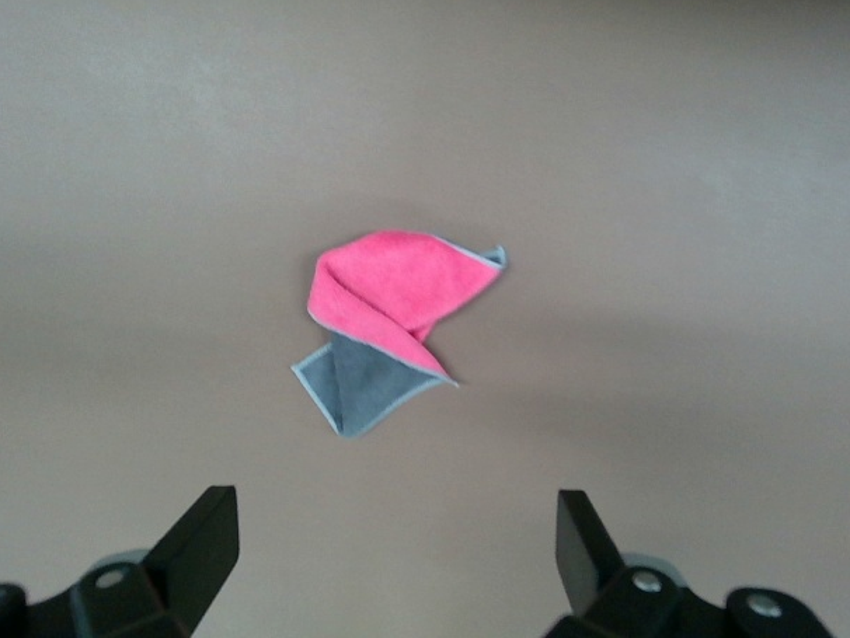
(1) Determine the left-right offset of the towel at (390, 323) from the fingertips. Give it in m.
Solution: 0.031 m left.
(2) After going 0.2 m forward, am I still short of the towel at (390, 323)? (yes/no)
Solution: Yes.
